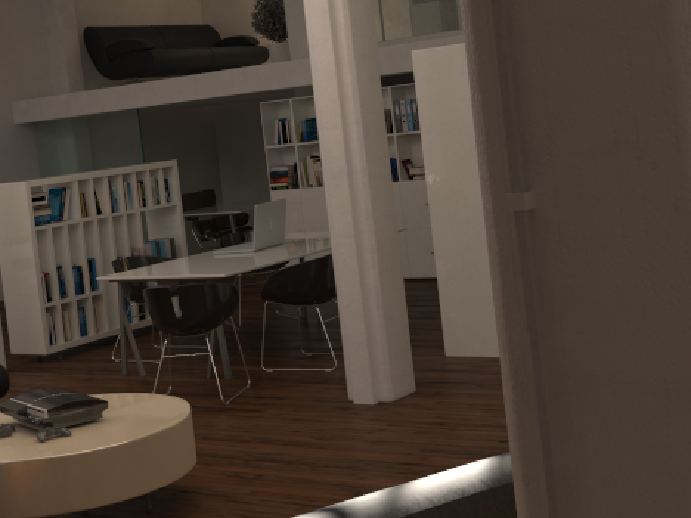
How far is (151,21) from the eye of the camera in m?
22.5

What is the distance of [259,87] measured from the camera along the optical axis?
17.1m

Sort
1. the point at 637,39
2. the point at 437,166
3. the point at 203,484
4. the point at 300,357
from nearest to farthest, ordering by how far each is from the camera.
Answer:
the point at 637,39
the point at 203,484
the point at 437,166
the point at 300,357

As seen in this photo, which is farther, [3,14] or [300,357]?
[3,14]

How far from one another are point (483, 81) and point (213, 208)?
18.7m

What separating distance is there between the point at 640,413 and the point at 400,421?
7455 millimetres

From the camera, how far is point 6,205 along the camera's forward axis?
13.4 metres

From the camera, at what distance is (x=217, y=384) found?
34.9 ft

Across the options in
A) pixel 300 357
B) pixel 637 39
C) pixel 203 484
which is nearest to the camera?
pixel 637 39

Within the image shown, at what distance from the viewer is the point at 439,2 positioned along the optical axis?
16.7 meters

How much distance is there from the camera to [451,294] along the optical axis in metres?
11.6

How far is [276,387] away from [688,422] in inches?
361

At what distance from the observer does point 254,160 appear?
23.5 metres

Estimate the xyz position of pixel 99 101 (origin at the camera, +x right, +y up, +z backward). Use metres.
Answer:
(-3.58, 2.29, -18.76)

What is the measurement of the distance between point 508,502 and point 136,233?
436 inches

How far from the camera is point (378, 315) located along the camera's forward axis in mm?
10050

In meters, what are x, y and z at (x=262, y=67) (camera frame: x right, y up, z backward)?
(-1.09, 2.52, -17.05)

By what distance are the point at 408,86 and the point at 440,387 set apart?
23.2 ft

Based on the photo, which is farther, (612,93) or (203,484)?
(203,484)

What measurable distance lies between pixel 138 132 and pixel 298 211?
9.93ft

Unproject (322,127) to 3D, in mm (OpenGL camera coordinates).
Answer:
(-176, 1006, -9979)

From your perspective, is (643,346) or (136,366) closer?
(643,346)

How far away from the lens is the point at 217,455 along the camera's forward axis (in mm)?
9070
